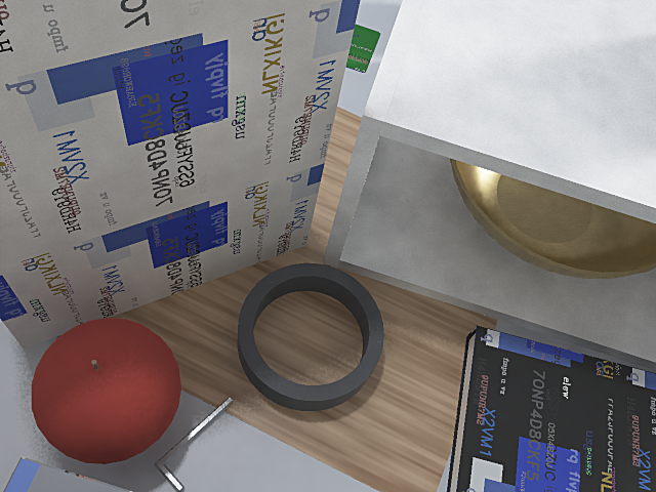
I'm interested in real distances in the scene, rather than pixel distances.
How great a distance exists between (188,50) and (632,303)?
37.6cm

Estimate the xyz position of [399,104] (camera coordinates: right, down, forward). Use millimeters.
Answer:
(37, -74, 346)

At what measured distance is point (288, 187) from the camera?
0.401 metres

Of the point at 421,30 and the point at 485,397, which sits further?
the point at 485,397

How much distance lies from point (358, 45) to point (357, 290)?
0.835 ft

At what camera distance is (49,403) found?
34.5 cm

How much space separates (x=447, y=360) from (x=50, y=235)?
0.269 m

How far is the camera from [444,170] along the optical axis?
0.523 meters

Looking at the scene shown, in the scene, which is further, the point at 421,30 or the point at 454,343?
the point at 454,343

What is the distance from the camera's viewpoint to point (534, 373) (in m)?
0.437

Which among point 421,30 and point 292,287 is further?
point 292,287

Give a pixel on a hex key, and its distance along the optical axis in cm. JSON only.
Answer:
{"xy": [185, 442], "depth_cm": 40.4}

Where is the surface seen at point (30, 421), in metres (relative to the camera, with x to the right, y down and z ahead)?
(-0.181, 0.107, 0.402)

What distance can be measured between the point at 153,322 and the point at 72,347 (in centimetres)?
9.0

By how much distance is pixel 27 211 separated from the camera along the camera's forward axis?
1.015 feet

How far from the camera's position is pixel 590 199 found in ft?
1.126

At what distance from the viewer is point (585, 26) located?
39.5 centimetres

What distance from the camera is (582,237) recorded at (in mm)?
504
